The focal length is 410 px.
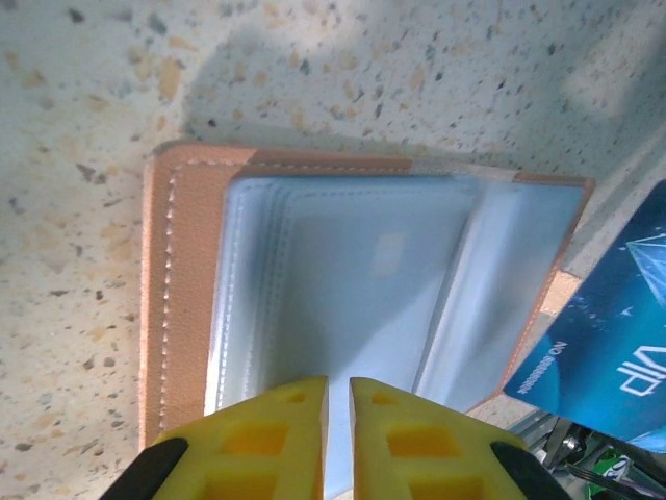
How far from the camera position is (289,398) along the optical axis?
78 mm

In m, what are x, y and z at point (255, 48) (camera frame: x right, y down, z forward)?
(-0.013, -0.034, 0.068)

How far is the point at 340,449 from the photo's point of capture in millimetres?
119

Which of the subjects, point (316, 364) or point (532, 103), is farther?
point (532, 103)

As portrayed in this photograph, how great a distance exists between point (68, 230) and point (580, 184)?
154 millimetres

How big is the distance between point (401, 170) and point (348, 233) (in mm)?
21

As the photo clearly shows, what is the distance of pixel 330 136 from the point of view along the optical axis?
0.084 meters

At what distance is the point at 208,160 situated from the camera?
0.210 ft

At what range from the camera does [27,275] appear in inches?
2.41

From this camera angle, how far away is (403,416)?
0.231 ft

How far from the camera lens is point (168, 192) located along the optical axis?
0.206ft

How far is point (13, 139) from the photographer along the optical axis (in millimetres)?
54

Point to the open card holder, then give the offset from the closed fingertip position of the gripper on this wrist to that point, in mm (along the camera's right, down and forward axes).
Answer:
(188, 314), offset (-27, -23, -20)

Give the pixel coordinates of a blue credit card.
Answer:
[604, 333]

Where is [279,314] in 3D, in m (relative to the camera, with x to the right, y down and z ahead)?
(-0.010, 0.013, 0.079)

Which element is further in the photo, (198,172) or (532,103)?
(532,103)

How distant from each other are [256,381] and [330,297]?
2.3cm

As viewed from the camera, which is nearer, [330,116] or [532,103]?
[330,116]
